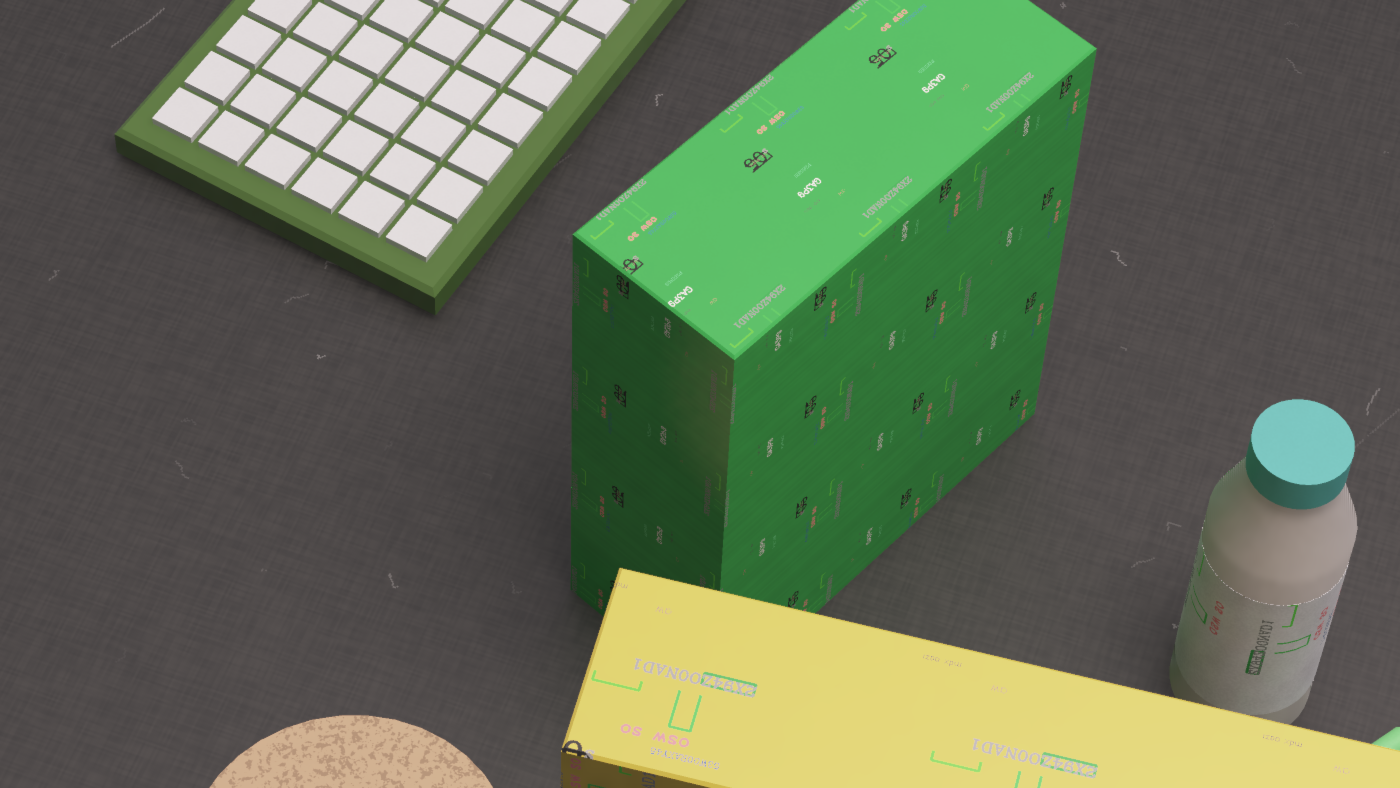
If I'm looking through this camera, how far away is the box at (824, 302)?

roughly 1.14 metres

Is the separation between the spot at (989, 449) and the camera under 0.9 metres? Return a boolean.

false

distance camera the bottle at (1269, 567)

roughly 1.20 metres

